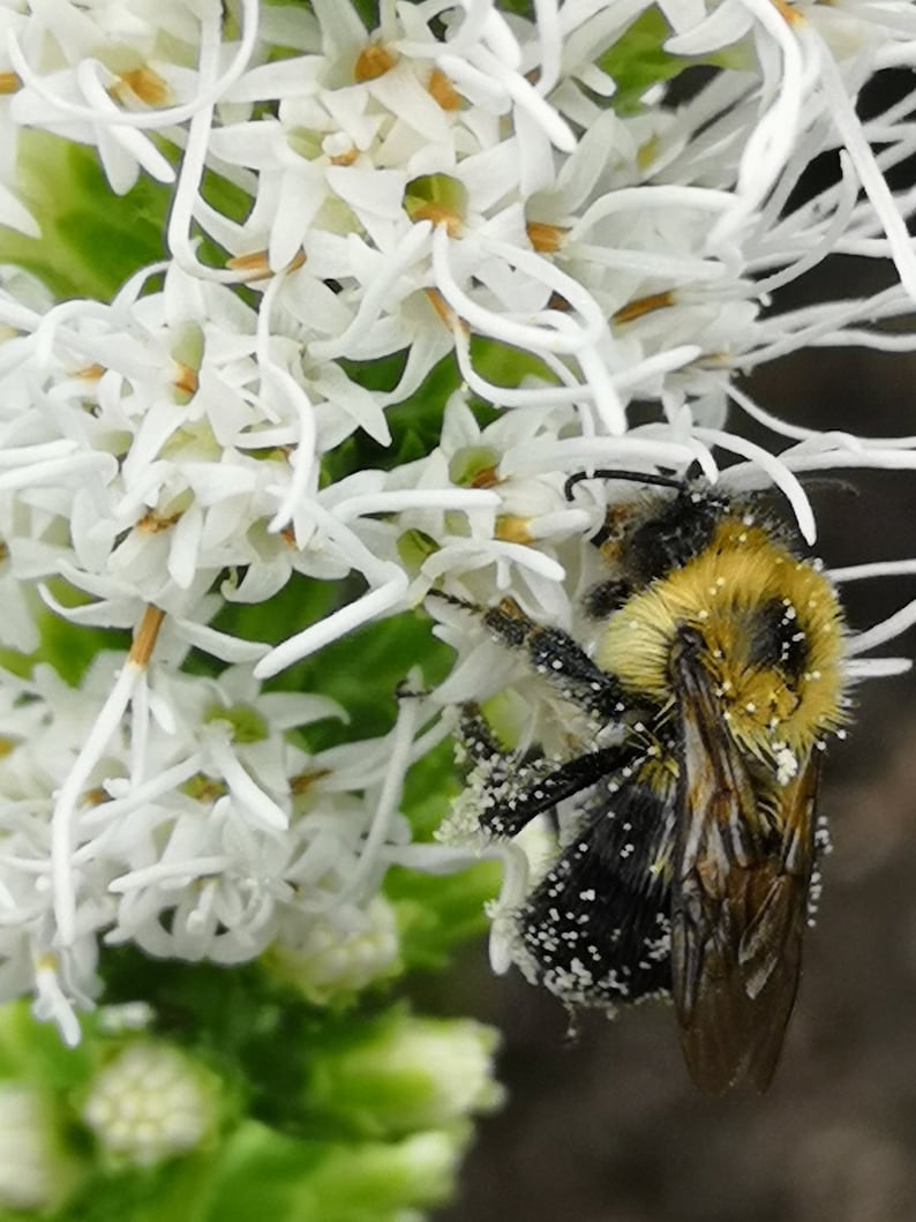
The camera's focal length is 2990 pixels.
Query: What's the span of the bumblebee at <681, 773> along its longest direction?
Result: 1.7cm
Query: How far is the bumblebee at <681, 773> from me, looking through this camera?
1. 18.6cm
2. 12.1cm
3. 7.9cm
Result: 3.
